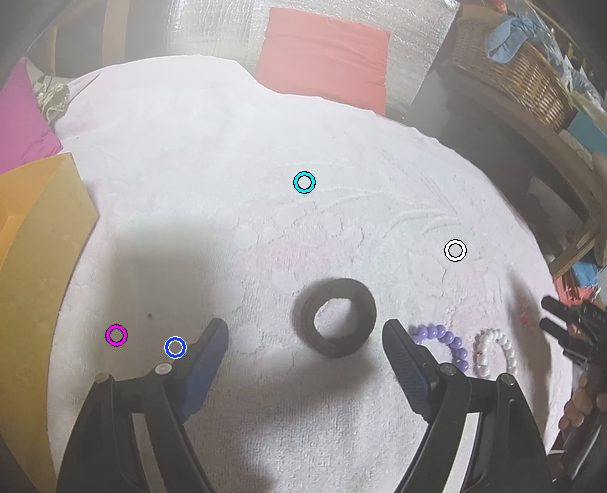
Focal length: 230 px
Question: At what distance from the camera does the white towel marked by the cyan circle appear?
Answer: 0.195 m

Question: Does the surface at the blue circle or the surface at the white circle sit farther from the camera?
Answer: the surface at the white circle

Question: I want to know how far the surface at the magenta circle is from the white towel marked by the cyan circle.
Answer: 0.182 m

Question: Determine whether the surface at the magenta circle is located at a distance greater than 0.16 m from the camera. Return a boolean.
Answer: false

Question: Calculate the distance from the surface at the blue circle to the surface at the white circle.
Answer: 0.240 m

